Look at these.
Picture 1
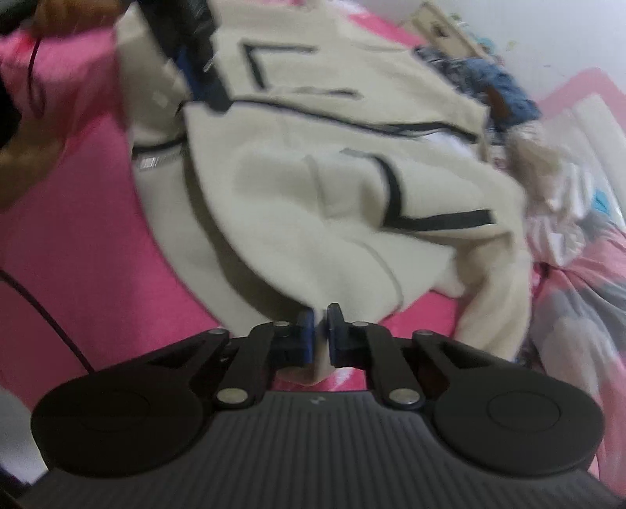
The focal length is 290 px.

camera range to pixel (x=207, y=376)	69 millimeters
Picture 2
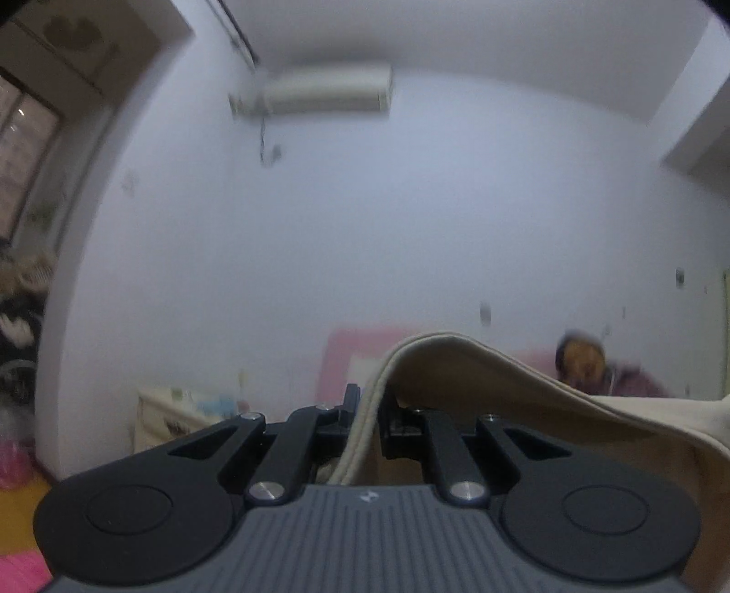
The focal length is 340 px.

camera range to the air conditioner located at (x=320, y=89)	1734 millimeters
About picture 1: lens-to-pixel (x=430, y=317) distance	247 millimeters
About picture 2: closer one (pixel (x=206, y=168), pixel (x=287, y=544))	Pixel (x=287, y=544)
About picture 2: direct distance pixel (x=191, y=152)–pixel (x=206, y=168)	142 millimeters
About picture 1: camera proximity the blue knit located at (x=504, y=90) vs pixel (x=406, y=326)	Pixel (x=406, y=326)
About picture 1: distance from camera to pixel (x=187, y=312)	164 millimeters
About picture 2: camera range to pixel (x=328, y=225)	1641 millimeters
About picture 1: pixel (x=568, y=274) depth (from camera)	357 millimeters
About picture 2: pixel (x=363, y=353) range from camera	1460 millimeters
